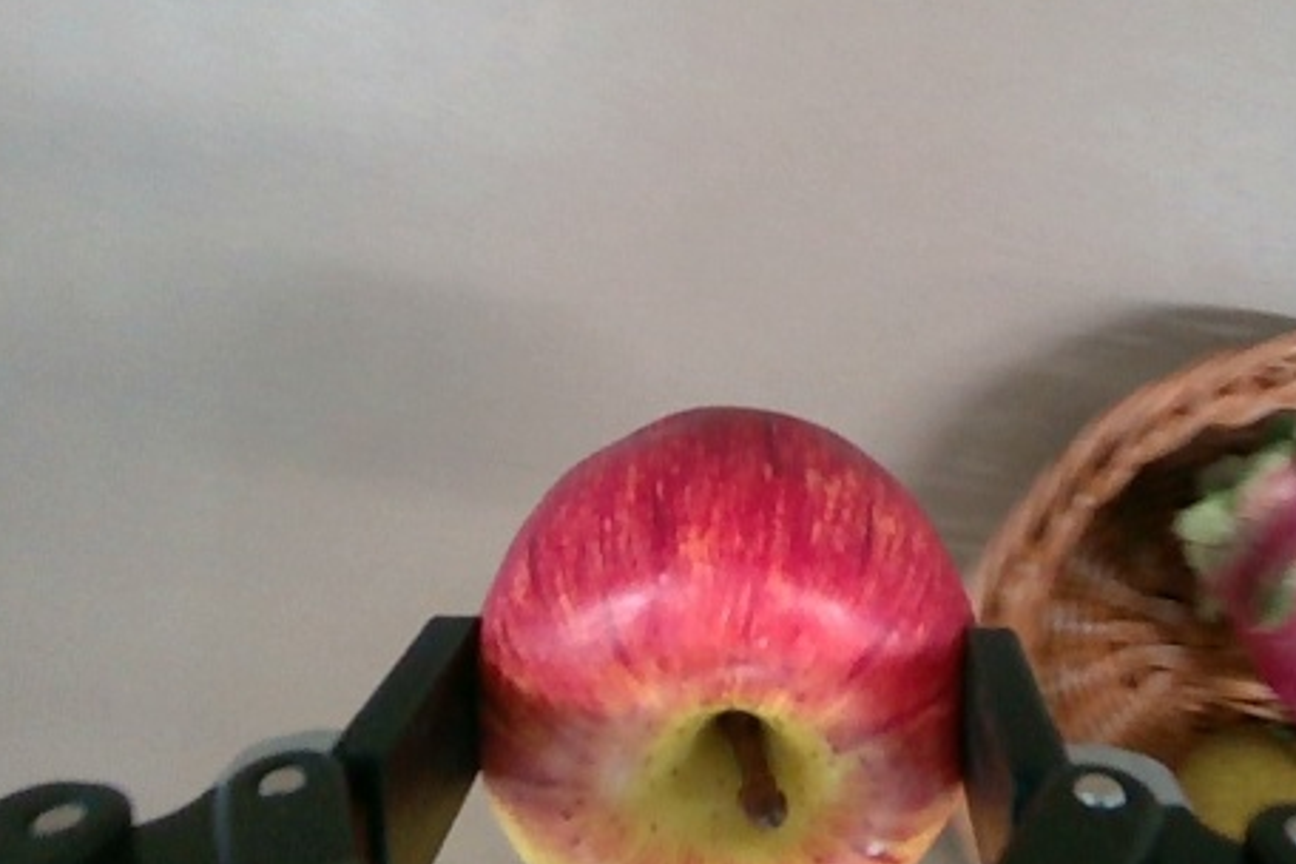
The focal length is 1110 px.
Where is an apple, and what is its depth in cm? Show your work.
Location: (729, 609)
Edges: (481, 680), (959, 680)
Apparent span = 959 − 481 = 478 px
True span ≈ 6.2 cm
Distance from the camera = focal length × true span ÷ apparent span = 1110 × 6.2 ÷ 478 = 14.4 cm
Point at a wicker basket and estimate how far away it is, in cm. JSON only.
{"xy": [1081, 572], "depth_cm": 36.3}
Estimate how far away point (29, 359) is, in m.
0.41
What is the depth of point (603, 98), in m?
0.39
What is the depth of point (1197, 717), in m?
0.38
